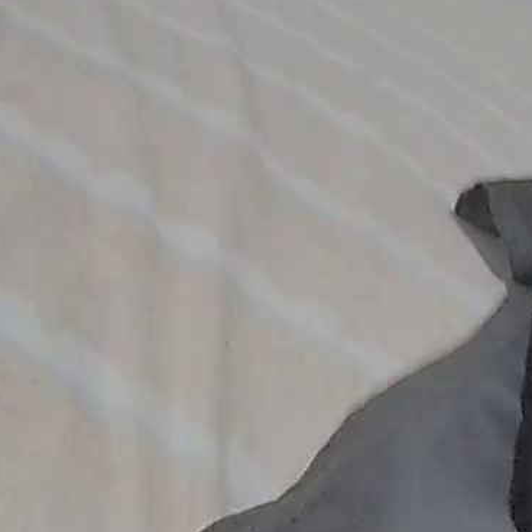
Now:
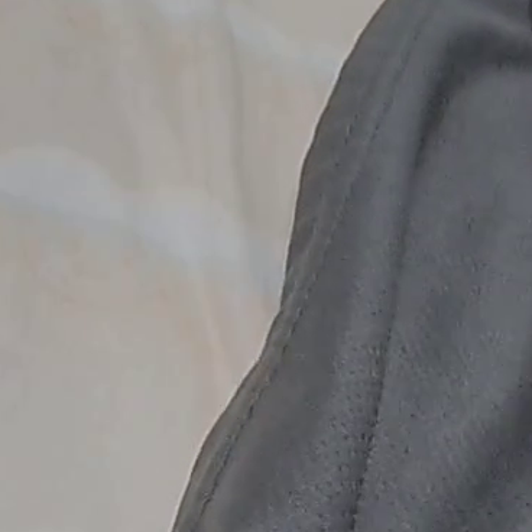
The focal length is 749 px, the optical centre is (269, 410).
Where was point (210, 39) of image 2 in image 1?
[203, 494]
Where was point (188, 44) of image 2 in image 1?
[182, 498]
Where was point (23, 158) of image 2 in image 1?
out of view
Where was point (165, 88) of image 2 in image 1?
out of view
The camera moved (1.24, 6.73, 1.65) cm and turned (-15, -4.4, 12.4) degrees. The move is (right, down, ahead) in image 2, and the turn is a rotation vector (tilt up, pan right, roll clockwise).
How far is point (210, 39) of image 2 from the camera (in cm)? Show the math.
Same point in image 1: (203, 494)
Lens distortion: too large to triangulate
Depth ≈ 17.9 cm
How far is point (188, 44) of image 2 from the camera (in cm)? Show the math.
Same point in image 1: (182, 498)
Lens distortion: too large to triangulate
Depth ≈ 17.6 cm
